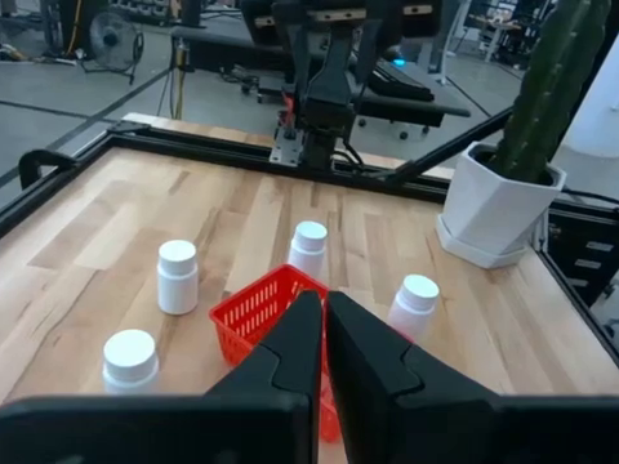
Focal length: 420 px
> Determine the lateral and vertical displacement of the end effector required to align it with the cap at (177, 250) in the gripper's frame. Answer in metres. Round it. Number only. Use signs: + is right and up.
[-0.12, -0.10]
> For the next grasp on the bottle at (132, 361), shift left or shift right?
left
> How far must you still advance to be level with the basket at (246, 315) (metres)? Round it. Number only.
0.26
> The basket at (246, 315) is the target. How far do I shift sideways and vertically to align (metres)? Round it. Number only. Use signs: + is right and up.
[-0.05, -0.15]
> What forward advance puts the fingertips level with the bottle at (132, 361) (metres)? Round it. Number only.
0.15
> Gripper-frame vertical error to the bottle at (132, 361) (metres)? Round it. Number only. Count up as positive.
-0.13
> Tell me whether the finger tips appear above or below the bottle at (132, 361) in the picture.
above
